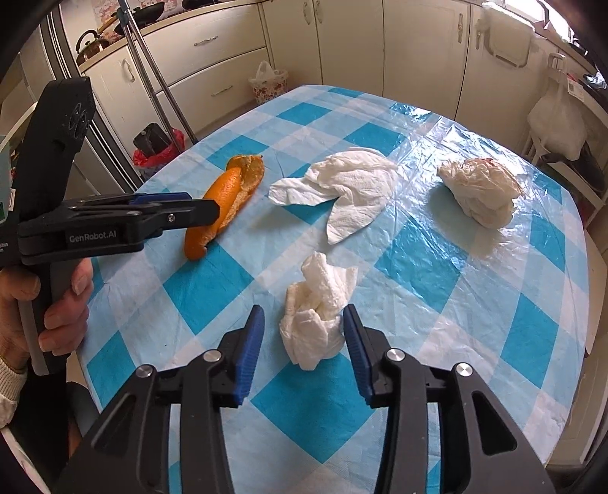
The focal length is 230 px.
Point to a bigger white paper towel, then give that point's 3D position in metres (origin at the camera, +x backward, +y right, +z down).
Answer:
(346, 186), at (-0.175, 0.033, -0.053)

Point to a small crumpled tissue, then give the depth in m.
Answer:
(317, 315), 0.114 m

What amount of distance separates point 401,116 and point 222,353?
322mm

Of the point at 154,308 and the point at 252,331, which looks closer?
the point at 252,331

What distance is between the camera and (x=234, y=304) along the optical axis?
145 millimetres

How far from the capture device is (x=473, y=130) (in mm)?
699

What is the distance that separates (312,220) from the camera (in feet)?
0.57

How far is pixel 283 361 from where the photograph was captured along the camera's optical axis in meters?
0.12

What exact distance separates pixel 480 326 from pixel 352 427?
0.333ft

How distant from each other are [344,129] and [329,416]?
27.2 centimetres

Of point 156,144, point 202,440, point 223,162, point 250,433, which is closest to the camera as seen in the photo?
point 202,440

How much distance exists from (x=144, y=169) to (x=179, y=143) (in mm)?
157

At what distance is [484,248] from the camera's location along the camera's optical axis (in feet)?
0.47

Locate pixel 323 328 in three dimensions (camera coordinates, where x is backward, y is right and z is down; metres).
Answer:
(-0.110, 0.010, 0.036)

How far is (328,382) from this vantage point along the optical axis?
11.4cm

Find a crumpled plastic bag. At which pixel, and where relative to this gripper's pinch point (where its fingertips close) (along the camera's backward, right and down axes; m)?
(483, 190), offset (-0.008, 0.138, -0.086)

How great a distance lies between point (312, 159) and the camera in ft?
0.71

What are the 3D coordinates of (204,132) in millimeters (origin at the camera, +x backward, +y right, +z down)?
(-1111, -564, -692)

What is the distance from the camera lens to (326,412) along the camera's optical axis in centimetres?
10.5

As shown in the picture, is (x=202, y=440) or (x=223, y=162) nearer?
(x=202, y=440)
